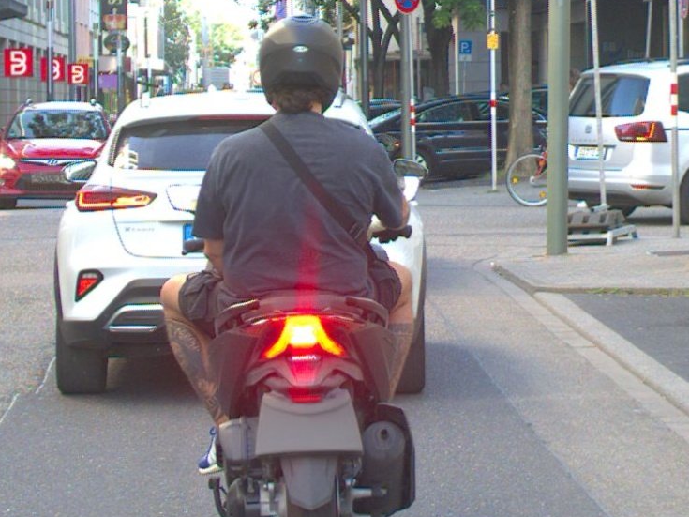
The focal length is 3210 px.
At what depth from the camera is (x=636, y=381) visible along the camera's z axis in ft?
55.8

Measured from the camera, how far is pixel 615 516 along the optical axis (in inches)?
462

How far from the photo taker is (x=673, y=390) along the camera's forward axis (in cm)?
1657

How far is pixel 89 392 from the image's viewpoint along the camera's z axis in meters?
15.6

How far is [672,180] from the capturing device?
32647mm

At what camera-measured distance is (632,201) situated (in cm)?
2947

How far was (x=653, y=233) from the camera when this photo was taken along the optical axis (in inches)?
1147

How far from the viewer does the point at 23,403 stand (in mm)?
15591

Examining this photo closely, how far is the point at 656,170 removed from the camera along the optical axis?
32.6 m
